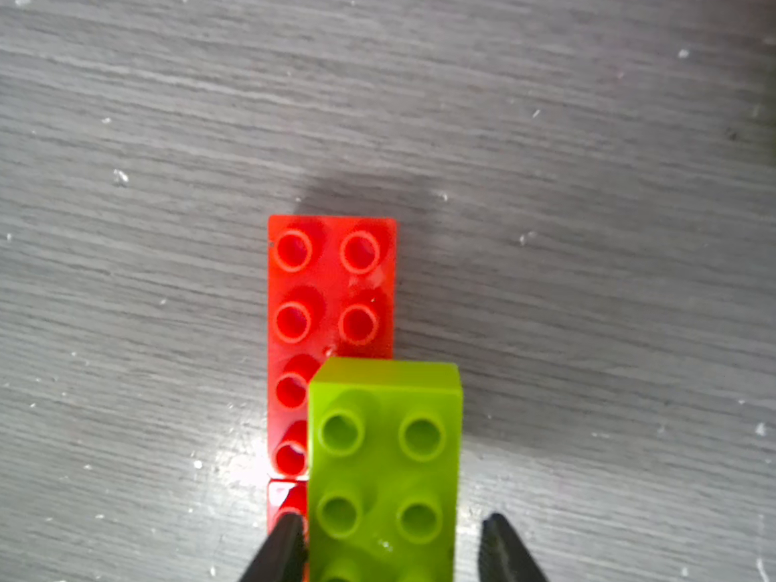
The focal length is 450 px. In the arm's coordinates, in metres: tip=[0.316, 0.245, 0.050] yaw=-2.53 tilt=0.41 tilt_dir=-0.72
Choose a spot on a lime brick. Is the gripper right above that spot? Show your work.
Lime brick: pixel (382, 499)
Where the gripper would land: (403, 533)
Gap right in the image ≈ -0.002 m
Gap up in the image ≈ 0.015 m
Image right, in the arm's axes = (cos(yaw), sin(yaw)) = (cos(-2.53), sin(-2.53)) = (-0.819, -0.574)
Image up, in the arm's axes = (-sin(yaw), cos(yaw)) = (0.574, -0.819)
Move = gap right × image right + gap up × image up = -0.002 × (-0.819, -0.574) + 0.015 × (0.574, -0.819) = (0.010, -0.011) m
Goal = tip + move = (0.316, 0.245) + (0.010, -0.011) = (0.326, 0.234) m
Length of the move = √(0.010² + (-0.011)²) = 0.015 m
Lined up (within 0.02 m)? 0.015 < 0.02, so yes
